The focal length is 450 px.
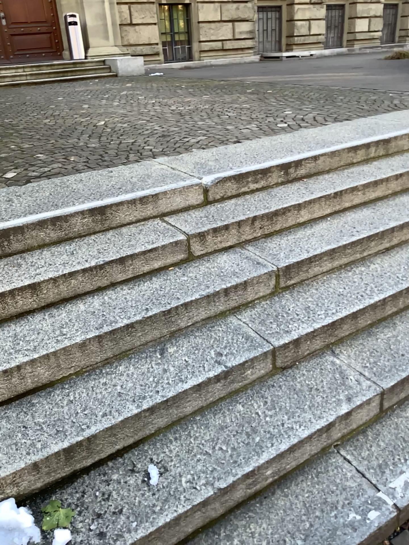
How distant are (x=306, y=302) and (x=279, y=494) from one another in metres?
0.91

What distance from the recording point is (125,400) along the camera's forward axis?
1680 mm

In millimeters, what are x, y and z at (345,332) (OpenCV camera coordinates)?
(681, 316, 2162)

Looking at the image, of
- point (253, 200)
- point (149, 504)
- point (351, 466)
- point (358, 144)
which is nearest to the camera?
point (149, 504)

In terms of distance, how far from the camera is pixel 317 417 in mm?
1735

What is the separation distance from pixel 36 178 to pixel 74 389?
1630 mm

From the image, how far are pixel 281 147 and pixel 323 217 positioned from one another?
0.82 meters

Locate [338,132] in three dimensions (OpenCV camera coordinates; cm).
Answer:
(108, -108, 360)

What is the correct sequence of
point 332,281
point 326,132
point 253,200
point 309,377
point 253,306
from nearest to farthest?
point 309,377 < point 253,306 < point 332,281 < point 253,200 < point 326,132

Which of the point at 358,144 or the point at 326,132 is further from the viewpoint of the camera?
the point at 326,132

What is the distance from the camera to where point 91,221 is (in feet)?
7.64

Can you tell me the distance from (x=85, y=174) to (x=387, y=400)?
216 cm

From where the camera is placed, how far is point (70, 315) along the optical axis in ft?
6.32

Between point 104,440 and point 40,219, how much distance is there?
1.14 m

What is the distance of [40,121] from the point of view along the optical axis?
15.7 ft

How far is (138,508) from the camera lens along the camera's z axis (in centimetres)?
143

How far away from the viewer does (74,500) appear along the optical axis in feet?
4.83

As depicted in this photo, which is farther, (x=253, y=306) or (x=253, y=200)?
(x=253, y=200)

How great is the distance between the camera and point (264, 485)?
1.62 meters

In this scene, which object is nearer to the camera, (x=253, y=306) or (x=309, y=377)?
(x=309, y=377)

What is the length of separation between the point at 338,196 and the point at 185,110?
263 cm

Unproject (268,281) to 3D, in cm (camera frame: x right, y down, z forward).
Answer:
(32, 7, 225)

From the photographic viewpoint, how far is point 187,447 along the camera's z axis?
5.38 feet
